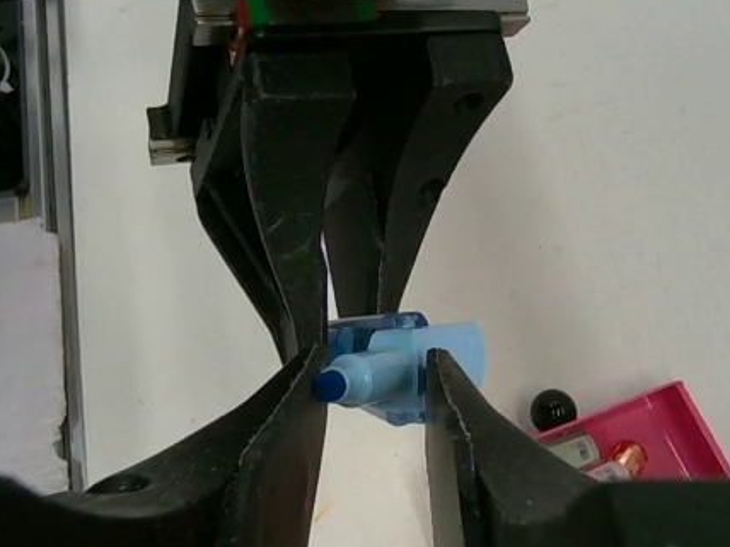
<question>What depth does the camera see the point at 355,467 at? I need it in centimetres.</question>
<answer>43.7</answer>
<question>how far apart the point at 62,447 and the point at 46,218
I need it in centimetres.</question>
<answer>16.8</answer>
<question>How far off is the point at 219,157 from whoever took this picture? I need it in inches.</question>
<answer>7.3</answer>
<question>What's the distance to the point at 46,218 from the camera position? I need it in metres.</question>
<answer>0.497</answer>
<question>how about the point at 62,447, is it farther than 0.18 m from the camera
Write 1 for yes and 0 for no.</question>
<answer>1</answer>
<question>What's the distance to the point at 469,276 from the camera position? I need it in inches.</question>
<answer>19.3</answer>
